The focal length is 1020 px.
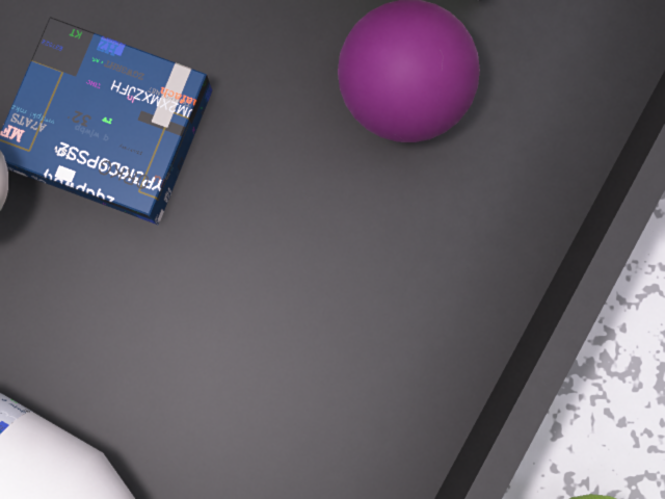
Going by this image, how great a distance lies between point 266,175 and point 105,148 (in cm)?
8.0

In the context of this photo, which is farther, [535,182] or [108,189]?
[535,182]

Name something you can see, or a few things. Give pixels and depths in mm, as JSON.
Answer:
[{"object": "ball", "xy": [408, 71], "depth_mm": 450}, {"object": "box", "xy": [104, 120], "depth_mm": 481}]

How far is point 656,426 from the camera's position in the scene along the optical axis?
1.633 feet

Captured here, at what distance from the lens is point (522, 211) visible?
508mm

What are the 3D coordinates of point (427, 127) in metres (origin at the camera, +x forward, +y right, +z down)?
(0.467, 0.043, -0.056)

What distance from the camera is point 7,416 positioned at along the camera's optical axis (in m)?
0.436

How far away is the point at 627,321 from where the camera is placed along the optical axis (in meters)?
0.505

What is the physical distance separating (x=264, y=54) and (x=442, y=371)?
0.182 metres

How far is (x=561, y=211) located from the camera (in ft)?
1.669

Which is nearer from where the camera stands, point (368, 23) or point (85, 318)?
point (368, 23)

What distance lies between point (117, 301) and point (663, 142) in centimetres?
26.4

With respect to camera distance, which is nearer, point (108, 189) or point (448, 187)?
point (108, 189)

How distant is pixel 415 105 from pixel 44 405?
0.227m

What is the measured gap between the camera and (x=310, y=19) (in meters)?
0.520

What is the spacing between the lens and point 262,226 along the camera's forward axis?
0.505 metres

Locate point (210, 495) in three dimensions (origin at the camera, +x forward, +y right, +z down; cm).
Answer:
(48.7, -5.8, 11.7)

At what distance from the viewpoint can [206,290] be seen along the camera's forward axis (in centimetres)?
50.0
